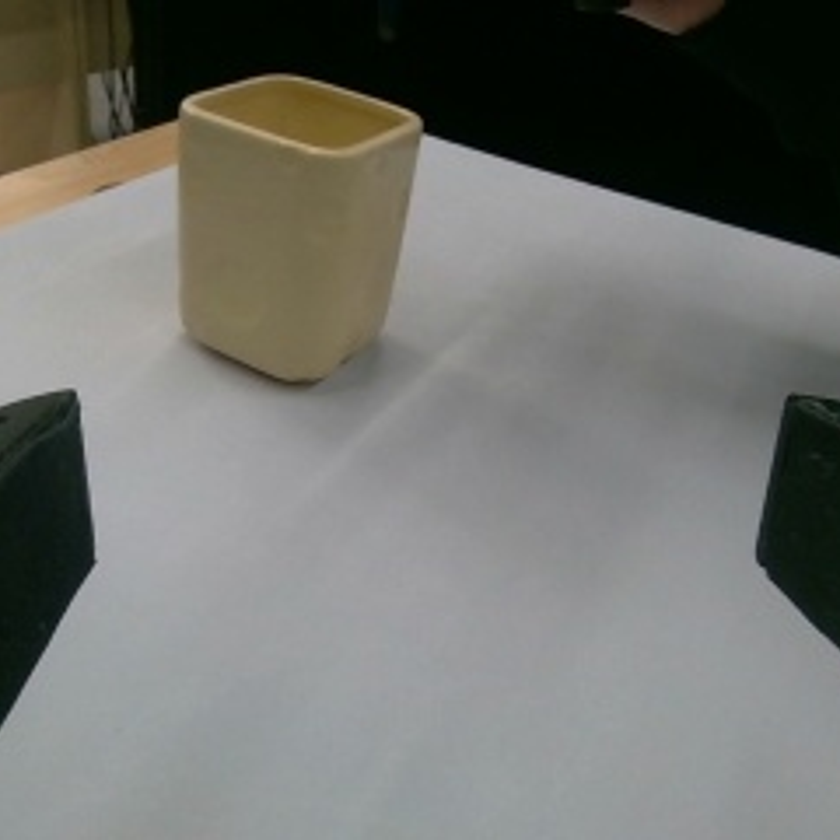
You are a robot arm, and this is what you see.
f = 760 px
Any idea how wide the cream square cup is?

9.8 cm.

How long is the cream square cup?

13.8 cm.

